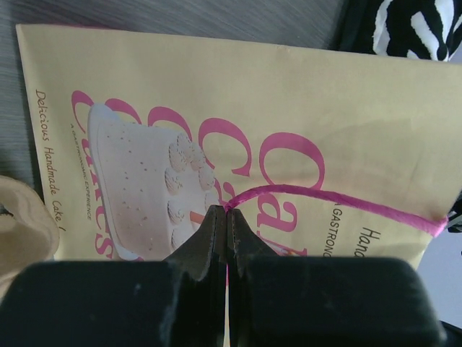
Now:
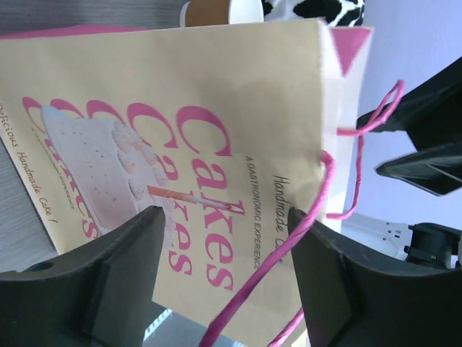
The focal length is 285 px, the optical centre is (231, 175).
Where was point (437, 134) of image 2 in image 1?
out of view
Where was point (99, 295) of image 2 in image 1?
on the gripper
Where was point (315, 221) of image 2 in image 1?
moved
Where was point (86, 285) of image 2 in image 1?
on the gripper
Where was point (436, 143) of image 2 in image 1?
out of view
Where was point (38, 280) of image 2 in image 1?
on the gripper
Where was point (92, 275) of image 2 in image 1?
on the gripper
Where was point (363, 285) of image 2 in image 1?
on the gripper
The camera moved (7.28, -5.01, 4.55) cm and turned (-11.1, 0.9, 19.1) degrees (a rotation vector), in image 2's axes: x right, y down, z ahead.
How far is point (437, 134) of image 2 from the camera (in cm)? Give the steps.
Match in image 1: out of view, so can't triangulate
Depth by eye ≈ 26.8 cm
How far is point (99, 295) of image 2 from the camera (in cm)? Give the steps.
Match in image 1: it moves with the camera, so can't triangulate
Depth by eye ≈ 7.2 cm
